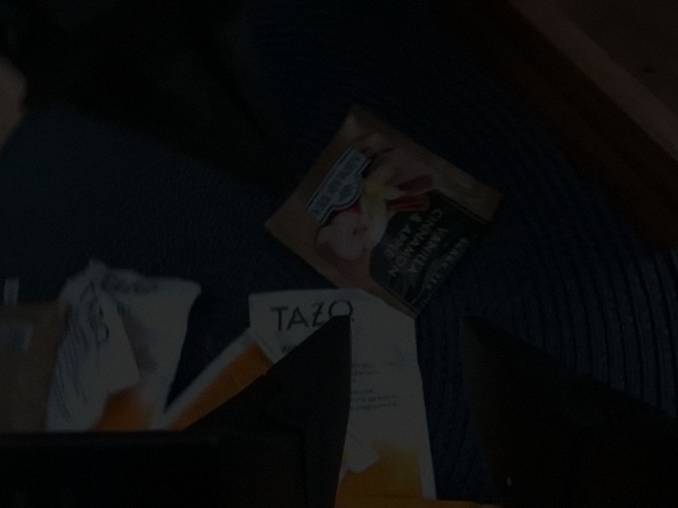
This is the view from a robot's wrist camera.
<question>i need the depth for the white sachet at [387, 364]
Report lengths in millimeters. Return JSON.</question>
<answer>{"result_mm": 171}</answer>
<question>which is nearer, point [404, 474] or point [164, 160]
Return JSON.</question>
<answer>{"result": "point [404, 474]"}</answer>
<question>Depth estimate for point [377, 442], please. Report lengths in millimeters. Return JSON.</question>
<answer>{"result_mm": 166}</answer>
